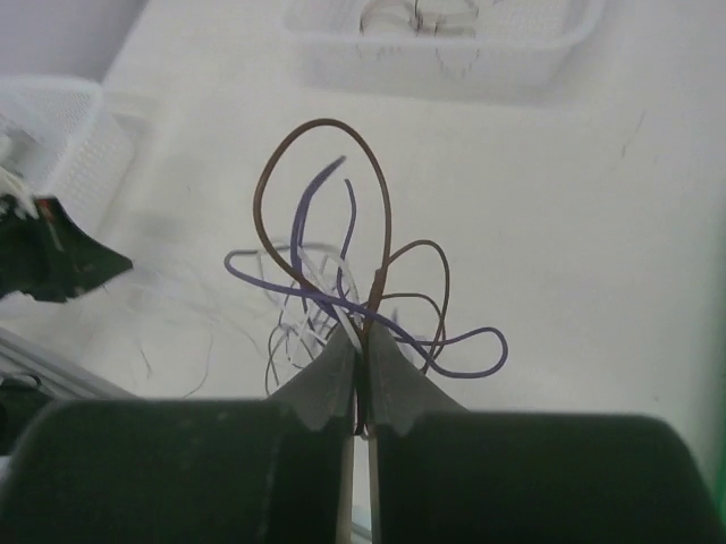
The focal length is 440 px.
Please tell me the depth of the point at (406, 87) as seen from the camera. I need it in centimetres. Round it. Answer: That's 55 centimetres.
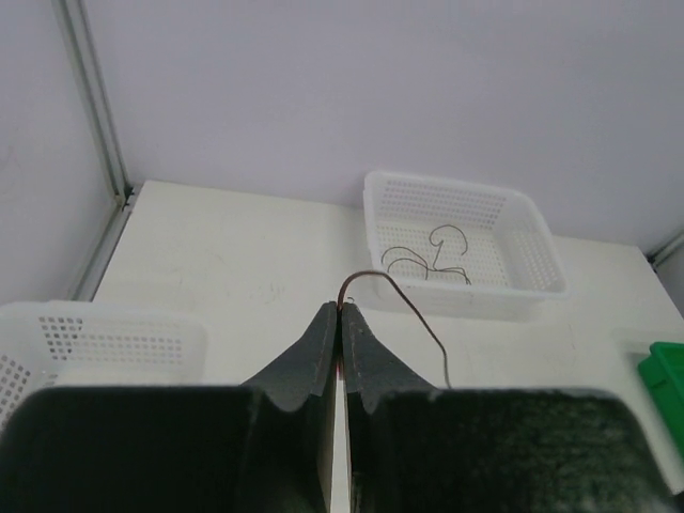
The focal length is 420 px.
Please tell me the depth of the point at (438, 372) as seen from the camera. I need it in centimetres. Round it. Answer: That's 67 centimetres.
